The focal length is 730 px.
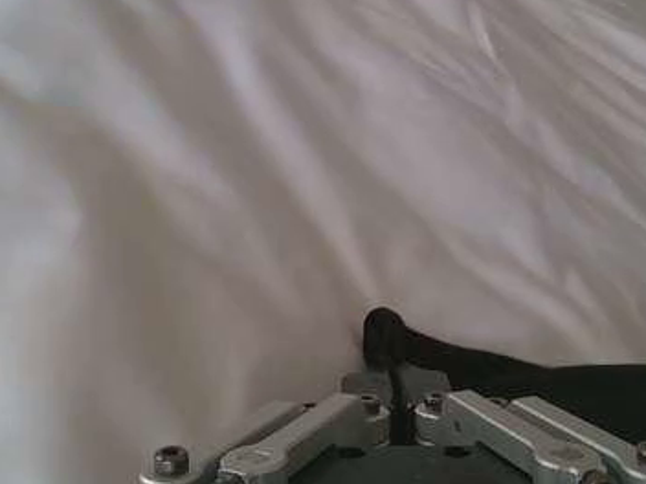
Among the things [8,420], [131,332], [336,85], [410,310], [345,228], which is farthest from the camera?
[336,85]

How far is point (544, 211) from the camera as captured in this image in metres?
0.35

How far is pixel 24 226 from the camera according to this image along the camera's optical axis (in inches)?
8.25

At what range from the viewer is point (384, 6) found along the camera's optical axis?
561mm

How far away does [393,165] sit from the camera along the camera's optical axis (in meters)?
0.34

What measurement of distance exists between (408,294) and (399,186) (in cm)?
8.8

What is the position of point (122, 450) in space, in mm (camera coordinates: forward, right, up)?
(162, -44, -46)

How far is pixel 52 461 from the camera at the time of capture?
0.509 ft

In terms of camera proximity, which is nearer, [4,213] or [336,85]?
[4,213]

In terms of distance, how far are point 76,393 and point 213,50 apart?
0.777ft

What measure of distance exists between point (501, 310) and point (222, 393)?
123 mm

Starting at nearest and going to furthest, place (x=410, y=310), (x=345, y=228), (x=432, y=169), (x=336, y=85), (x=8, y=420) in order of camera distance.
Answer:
(x=8, y=420)
(x=410, y=310)
(x=345, y=228)
(x=432, y=169)
(x=336, y=85)

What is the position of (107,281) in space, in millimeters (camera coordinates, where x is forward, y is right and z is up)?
(201, -59, -11)

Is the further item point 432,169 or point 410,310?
point 432,169

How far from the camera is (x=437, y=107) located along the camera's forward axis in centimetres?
40.5

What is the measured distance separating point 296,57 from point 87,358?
0.846 ft

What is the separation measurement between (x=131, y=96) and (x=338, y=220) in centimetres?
9.7

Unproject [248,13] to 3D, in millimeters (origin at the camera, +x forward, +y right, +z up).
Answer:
(423, -43, 134)

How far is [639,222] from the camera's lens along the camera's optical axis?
393mm

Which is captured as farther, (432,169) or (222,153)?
(432,169)

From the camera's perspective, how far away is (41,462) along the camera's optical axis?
0.506 ft

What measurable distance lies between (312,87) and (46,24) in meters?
0.13

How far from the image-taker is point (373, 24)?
0.50 meters
